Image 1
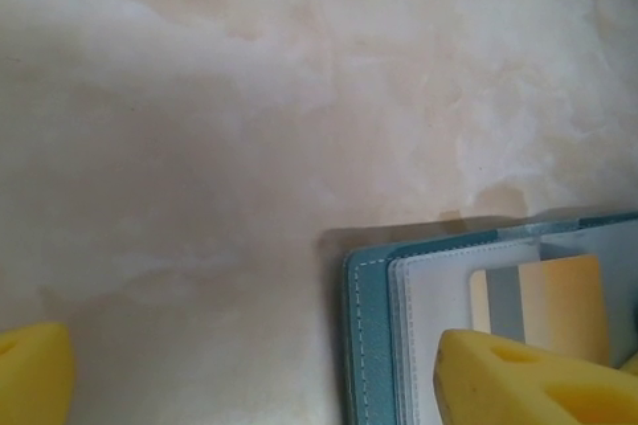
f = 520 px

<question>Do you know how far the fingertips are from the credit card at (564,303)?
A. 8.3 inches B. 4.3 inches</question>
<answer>B. 4.3 inches</answer>
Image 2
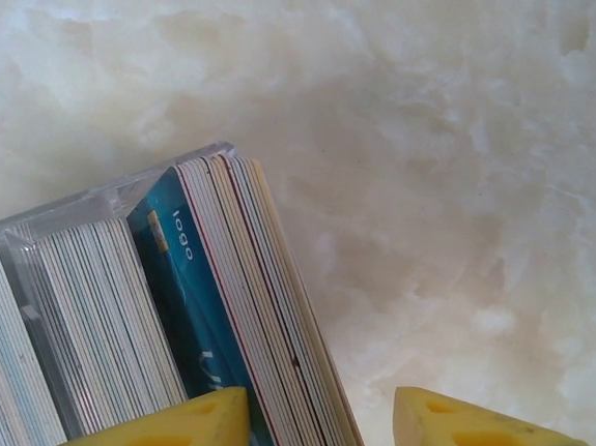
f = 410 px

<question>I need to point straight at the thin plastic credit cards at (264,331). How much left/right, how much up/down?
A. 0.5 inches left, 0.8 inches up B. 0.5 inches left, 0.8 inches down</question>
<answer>A. 0.5 inches left, 0.8 inches up</answer>
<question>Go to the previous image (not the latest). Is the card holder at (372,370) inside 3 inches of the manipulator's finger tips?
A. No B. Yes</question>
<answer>B. Yes</answer>
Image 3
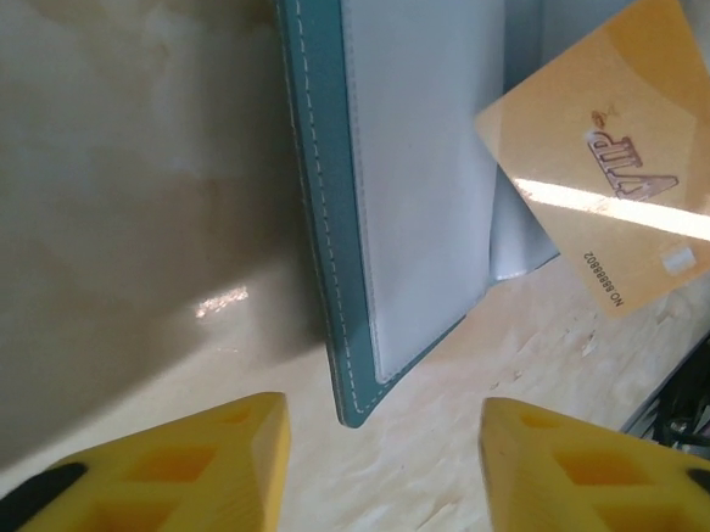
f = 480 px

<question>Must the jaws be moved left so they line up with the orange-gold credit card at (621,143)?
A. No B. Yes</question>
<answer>A. No</answer>
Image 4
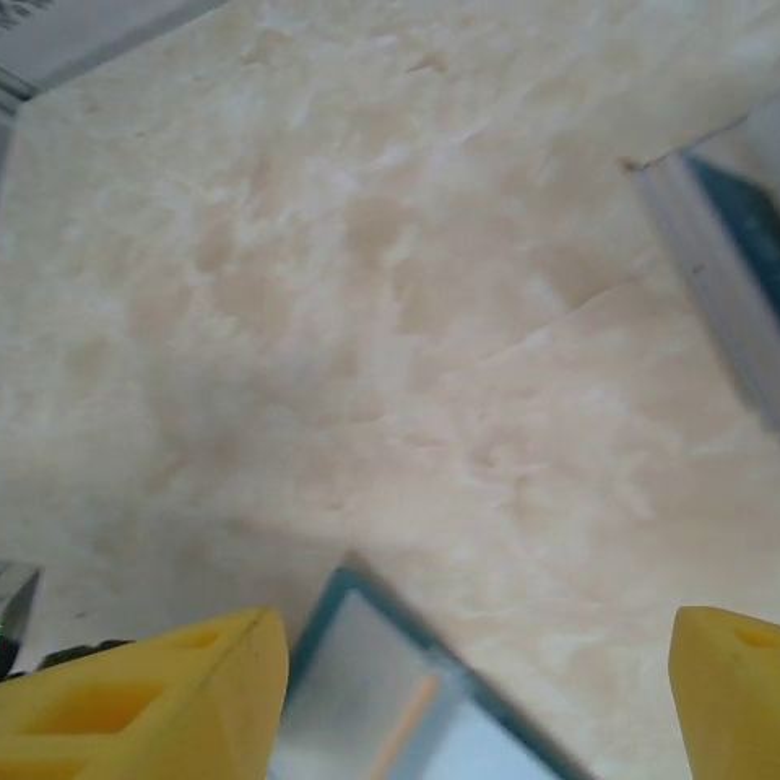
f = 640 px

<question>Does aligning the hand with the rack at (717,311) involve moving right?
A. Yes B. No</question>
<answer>A. Yes</answer>
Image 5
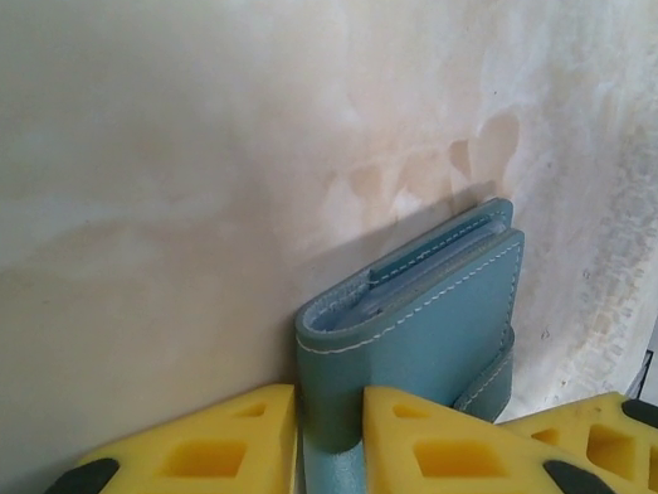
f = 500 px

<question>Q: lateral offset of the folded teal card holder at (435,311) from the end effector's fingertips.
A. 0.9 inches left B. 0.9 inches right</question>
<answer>B. 0.9 inches right</answer>
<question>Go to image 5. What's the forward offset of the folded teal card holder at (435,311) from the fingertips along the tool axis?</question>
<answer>0.6 inches</answer>
